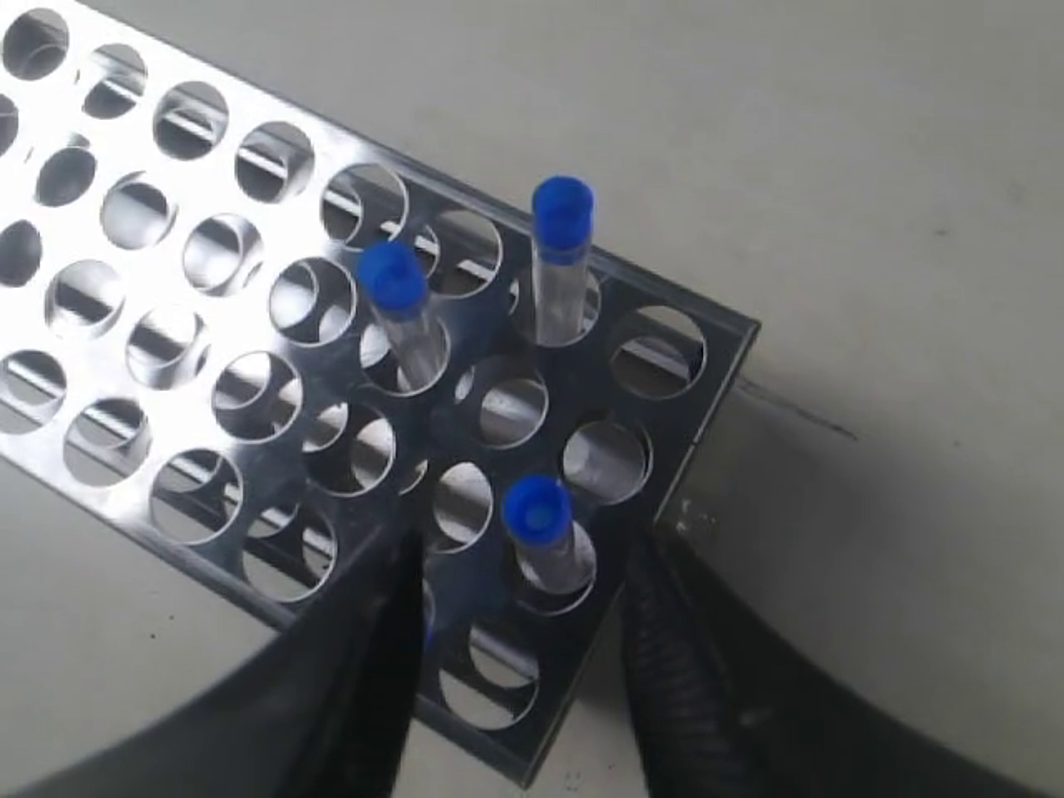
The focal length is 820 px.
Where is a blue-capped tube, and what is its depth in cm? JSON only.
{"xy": [562, 200], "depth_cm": 15.3}
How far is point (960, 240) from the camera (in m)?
0.262
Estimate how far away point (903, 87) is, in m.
0.275
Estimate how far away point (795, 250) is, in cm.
26.8
